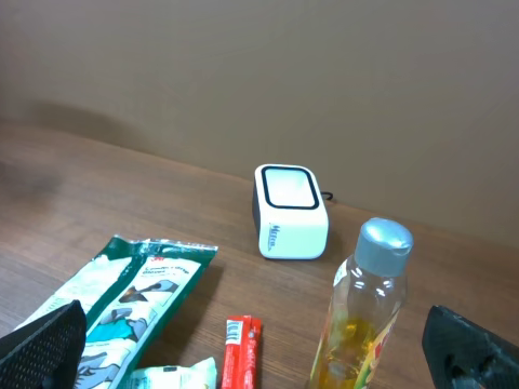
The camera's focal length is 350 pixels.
Lateral offset, tool tip to the green packet at x=132, y=285, in cm?
left by 12.2 cm

Tell me the along-axis distance from the gripper's tips to the green packet at x=132, y=285. Use cm.
about 20.2 cm

Does the small barcode at x=235, y=324 lie on the left-hand or right-hand side of the gripper?
left

Is the small barcode at x=235, y=324 beyond where the jaws end up after a 10 cm advance along their pointing direction?
yes

What is the remaining forward travel for the fingers to reach the bottle at x=370, y=282, in cm?
about 9.7 cm

